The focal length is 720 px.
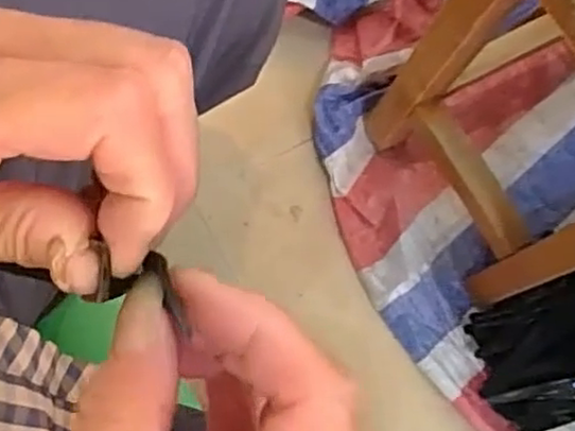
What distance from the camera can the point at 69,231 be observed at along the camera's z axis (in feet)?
0.53

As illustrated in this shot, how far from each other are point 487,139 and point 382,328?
0.25m

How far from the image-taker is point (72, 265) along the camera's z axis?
162 mm

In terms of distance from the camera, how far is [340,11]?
810mm

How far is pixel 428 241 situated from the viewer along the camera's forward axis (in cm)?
79.6

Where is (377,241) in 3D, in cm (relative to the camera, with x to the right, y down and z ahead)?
(9.2, 2.7, 76.6)

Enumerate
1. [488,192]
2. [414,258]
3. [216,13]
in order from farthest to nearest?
[414,258]
[488,192]
[216,13]

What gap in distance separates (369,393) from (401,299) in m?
0.10

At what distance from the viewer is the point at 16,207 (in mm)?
163

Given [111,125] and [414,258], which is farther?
[414,258]

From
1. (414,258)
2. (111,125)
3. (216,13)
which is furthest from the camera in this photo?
(414,258)

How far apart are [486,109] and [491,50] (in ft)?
0.33

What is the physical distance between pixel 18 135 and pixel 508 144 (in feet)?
2.45

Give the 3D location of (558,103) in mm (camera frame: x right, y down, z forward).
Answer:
(293, -122, 824)

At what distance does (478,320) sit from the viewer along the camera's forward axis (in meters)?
0.76

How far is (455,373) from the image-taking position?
0.75 m

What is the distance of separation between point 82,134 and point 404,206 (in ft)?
2.10

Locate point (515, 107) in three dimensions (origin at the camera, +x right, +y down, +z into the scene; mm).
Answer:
(254, -121, 847)

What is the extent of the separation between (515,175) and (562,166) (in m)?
0.05

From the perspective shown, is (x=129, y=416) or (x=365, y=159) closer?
(x=129, y=416)

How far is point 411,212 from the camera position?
76.9 centimetres

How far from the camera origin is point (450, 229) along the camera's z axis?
31.34 inches

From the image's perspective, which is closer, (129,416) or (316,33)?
(129,416)
